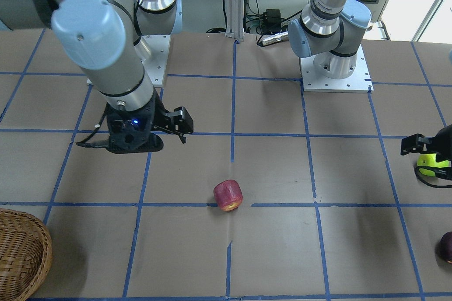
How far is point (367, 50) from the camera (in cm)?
119.7
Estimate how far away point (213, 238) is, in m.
0.80
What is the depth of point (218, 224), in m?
0.82
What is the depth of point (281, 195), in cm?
87.4
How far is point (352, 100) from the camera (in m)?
1.07
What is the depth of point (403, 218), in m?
0.86
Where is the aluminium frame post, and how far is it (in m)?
(235, 8), 1.090 m
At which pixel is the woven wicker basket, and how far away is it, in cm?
(13, 250), 74.7 cm
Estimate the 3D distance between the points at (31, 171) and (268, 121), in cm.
71.4
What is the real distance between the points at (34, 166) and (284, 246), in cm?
75.1
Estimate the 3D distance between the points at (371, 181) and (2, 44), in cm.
137.8
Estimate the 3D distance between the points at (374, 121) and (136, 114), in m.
0.81
